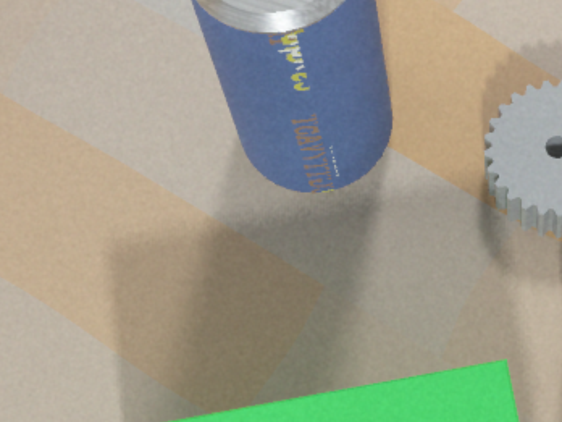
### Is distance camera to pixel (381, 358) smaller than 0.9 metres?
yes

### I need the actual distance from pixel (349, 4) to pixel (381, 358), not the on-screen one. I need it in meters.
0.142

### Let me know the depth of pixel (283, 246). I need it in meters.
0.660

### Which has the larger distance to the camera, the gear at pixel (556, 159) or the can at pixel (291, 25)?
gear

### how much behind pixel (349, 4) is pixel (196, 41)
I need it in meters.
0.140

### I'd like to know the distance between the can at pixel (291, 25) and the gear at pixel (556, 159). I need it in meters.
0.133

